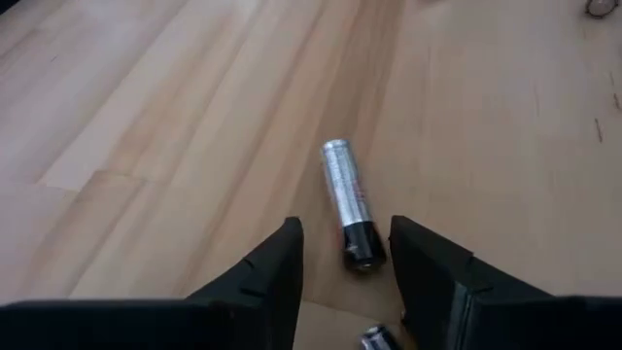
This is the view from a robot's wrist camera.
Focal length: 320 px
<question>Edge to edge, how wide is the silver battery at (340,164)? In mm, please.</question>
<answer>For the silver battery at (340,164), the width is 11 millimetres.</answer>
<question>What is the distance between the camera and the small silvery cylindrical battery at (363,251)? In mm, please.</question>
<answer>Along the camera's viewing axis, the small silvery cylindrical battery at (363,251) is 105 millimetres out.</answer>
